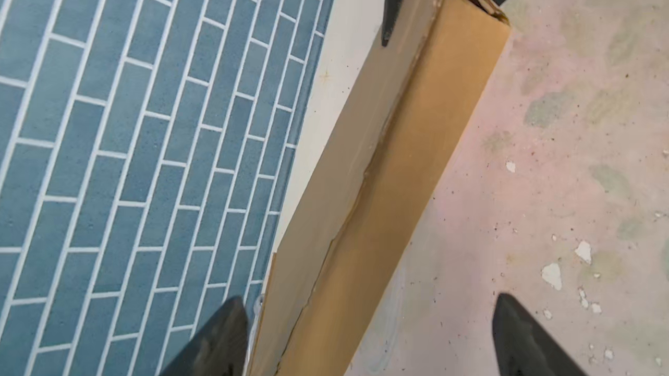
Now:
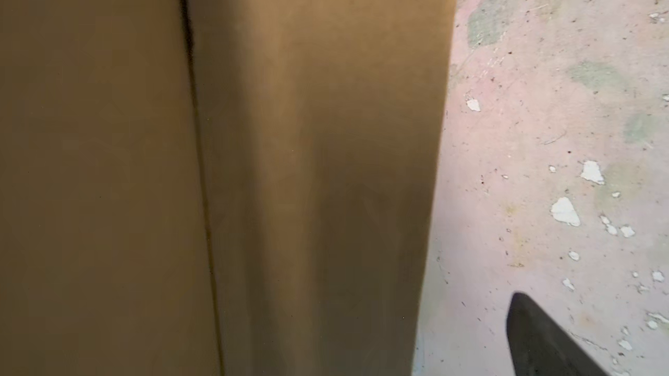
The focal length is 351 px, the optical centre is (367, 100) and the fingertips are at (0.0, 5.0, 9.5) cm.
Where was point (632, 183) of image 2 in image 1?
[612, 270]
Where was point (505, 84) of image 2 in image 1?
[540, 160]
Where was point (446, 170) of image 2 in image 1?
[468, 208]
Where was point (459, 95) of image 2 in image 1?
[503, 155]
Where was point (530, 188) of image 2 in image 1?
[532, 246]
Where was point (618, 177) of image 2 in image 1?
[603, 262]
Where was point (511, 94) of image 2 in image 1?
[542, 169]
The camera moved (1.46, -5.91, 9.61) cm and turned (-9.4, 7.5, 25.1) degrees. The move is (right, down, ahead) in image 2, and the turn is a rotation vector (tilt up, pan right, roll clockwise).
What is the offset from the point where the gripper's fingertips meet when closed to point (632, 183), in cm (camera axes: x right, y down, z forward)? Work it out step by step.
In image 1: (612, 270)
Lens distortion: small, but non-square pixels can throw off triangulation
Depth ~ 23.3 cm
Right of the camera ~ 17.6 cm
Down from the camera ~ 5.1 cm
From the fingertips = (right, down, depth) - fingertips = (17.6, 5.1, 23.3) - (0.0, 5.0, 9.5) = (17.6, 0.1, 13.8) cm
Between the fingers? no
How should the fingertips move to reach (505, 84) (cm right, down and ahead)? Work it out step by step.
In image 1: (540, 160)
Lens distortion: small, but non-square pixels can throw off triangulation
Depth ~ 27.4 cm
Right of the camera ~ 10.8 cm
Down from the camera ~ -1.1 cm
From the fingertips = (right, down, depth) - fingertips = (10.8, -1.1, 27.4) - (0.0, 5.0, 9.5) = (10.8, -6.1, 17.9) cm
Between the fingers? no
